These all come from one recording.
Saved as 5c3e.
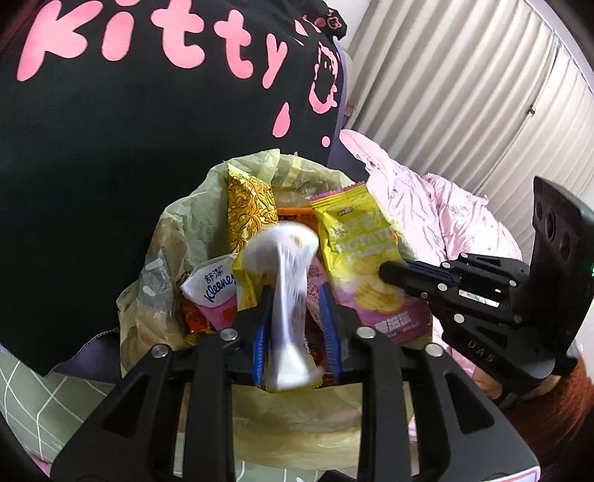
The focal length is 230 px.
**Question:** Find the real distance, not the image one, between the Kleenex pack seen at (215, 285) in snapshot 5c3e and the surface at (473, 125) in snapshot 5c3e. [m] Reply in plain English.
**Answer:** Straight-line distance, the Kleenex pack seen at (215, 285) in snapshot 5c3e to the surface at (473, 125) in snapshot 5c3e: 2.000 m.

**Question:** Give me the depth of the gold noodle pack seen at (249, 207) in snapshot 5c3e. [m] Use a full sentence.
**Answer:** The estimated depth of the gold noodle pack seen at (249, 207) in snapshot 5c3e from the camera is 0.155 m.

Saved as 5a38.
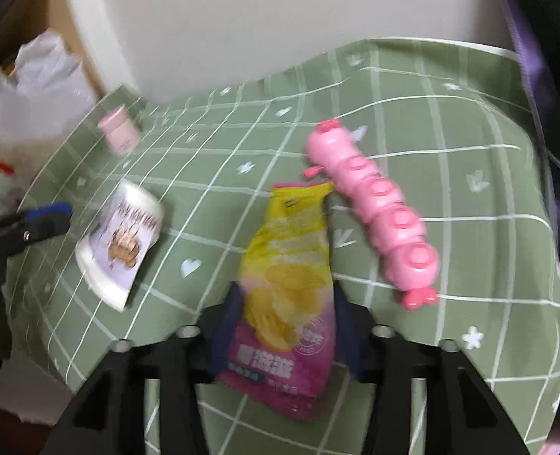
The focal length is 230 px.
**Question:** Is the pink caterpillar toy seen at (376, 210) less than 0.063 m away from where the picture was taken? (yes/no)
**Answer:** No

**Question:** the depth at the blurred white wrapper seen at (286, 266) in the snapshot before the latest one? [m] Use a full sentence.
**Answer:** The blurred white wrapper seen at (286, 266) in the snapshot before the latest one sits 0.108 m from the camera.

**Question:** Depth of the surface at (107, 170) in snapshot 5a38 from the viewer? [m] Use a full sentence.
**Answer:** The depth at the surface at (107, 170) in snapshot 5a38 is 0.277 m.

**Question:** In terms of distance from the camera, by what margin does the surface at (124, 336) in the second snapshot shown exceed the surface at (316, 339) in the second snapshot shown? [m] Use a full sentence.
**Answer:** Behind the surface at (316, 339) in the second snapshot shown, at a greater camera distance, sits the surface at (124, 336) in the second snapshot shown, by 0.034 m.

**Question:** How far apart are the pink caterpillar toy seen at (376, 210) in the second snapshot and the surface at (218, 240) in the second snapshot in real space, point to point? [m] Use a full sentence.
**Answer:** The vector from the pink caterpillar toy seen at (376, 210) in the second snapshot to the surface at (218, 240) in the second snapshot has a length of 0.109 m.

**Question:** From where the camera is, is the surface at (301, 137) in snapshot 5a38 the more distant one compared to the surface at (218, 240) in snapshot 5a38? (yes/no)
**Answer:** Yes

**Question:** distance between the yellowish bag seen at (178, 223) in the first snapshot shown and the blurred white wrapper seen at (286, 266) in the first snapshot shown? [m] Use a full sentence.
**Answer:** Going straight from the yellowish bag seen at (178, 223) in the first snapshot shown to the blurred white wrapper seen at (286, 266) in the first snapshot shown covers 0.080 m.

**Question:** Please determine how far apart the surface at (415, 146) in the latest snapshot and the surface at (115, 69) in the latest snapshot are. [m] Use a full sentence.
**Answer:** The distance separating the surface at (415, 146) in the latest snapshot and the surface at (115, 69) in the latest snapshot is roughly 0.477 m.

